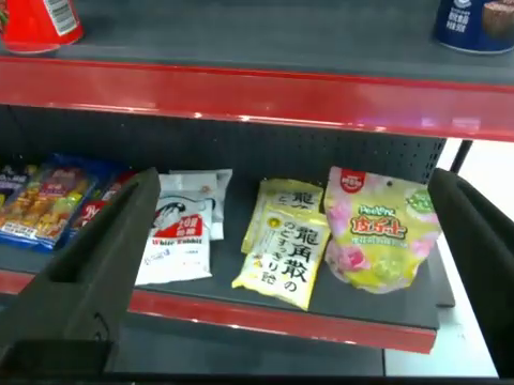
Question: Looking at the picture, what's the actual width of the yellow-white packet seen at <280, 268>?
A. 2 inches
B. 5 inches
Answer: B.

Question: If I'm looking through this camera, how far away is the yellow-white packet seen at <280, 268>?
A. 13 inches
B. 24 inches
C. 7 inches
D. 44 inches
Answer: B.

